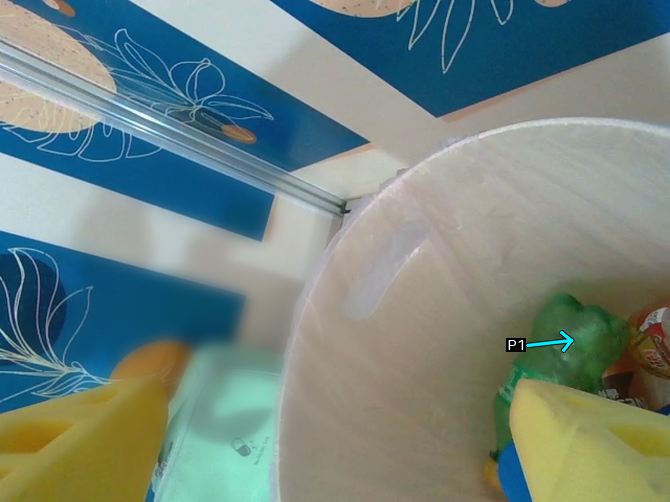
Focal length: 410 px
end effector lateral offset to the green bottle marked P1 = Right: 17.8 cm.
